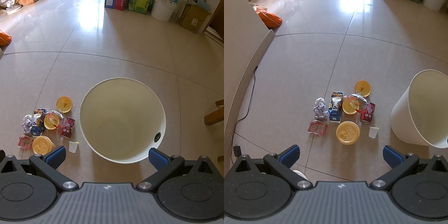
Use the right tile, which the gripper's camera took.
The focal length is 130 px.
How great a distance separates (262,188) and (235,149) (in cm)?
81.6

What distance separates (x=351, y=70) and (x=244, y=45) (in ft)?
2.22

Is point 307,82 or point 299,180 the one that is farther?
point 307,82

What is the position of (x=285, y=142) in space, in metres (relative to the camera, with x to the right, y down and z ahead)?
(-0.248, 0.147, 0.585)

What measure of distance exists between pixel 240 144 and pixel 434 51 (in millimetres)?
1391

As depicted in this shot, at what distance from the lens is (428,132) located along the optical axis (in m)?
0.46

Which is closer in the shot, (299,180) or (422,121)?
(299,180)

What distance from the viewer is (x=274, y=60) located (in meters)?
0.73

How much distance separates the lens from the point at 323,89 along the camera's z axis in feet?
2.04

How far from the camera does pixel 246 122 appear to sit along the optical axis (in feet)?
2.13

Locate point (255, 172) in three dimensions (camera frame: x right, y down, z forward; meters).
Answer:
(-0.052, 0.038, 0.064)

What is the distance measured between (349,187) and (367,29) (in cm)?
86.1

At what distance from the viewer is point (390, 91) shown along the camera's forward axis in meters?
0.57

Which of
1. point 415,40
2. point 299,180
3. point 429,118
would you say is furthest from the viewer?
point 415,40

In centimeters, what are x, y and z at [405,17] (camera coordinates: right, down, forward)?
(52.1, -74.7, 67.6)

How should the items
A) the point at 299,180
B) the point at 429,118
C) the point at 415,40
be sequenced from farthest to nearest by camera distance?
1. the point at 415,40
2. the point at 429,118
3. the point at 299,180

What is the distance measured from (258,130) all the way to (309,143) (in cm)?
32.2

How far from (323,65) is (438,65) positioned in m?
0.70

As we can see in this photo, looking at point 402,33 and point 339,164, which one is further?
point 402,33

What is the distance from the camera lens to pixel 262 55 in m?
0.76

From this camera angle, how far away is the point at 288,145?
22.80 inches

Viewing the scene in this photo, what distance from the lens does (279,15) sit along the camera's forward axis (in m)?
0.90

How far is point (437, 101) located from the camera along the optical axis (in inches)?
15.93
